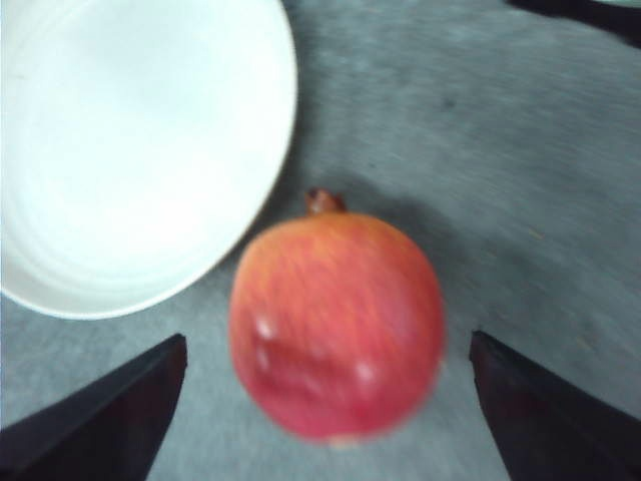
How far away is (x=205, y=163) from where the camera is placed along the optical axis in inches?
8.98

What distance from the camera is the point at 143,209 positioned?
9.20 inches

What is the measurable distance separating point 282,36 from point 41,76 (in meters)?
0.154

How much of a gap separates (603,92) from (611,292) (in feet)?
0.267

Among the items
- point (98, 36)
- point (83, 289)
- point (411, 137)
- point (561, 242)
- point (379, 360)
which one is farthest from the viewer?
point (98, 36)

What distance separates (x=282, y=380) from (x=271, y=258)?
37 mm

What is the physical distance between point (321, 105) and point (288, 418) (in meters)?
0.143

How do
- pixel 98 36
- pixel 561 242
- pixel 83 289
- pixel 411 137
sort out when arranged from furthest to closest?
pixel 98 36 > pixel 83 289 > pixel 411 137 > pixel 561 242

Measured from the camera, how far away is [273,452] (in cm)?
20.1

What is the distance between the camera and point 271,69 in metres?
0.223

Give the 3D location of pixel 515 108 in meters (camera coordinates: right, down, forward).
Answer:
(0.079, -0.056, 0.194)

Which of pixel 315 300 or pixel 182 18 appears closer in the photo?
pixel 315 300

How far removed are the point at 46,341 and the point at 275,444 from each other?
13.6 cm

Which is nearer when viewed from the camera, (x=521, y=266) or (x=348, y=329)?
(x=348, y=329)

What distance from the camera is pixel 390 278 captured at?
137mm

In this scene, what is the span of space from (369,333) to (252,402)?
0.101m

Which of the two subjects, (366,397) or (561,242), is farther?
(561,242)

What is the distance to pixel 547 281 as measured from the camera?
18.3 centimetres

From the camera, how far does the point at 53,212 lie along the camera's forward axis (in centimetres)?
24.7

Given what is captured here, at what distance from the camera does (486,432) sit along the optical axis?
181 millimetres

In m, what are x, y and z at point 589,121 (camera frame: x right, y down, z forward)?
(0.107, -0.048, 0.187)

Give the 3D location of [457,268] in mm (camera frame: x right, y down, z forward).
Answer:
(54, 12, 192)

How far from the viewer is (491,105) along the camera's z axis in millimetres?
197
